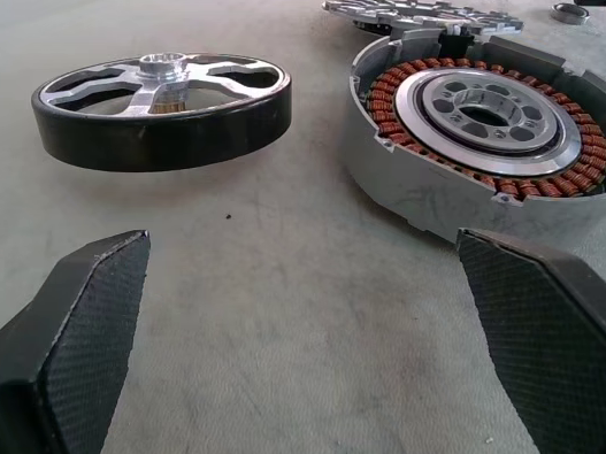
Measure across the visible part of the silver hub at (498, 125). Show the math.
Actual size ≈ 6.0 cm
Edges: (396, 91), (579, 152)
Apparent size = √((579 - 396)² + (152 - 91)²) = 193 px
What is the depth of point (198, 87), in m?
0.16
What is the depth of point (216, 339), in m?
0.12
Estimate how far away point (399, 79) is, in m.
0.17
